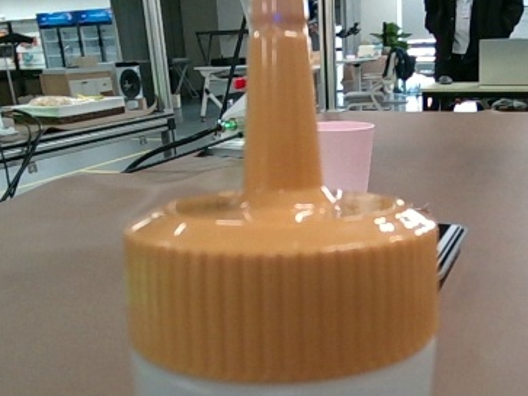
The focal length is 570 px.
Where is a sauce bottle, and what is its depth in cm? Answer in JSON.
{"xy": [284, 360], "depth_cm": 8.0}
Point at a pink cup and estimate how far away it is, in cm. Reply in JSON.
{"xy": [346, 157], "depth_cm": 49.4}
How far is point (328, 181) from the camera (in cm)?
50.4
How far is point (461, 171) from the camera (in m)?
0.881
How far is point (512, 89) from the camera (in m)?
2.514
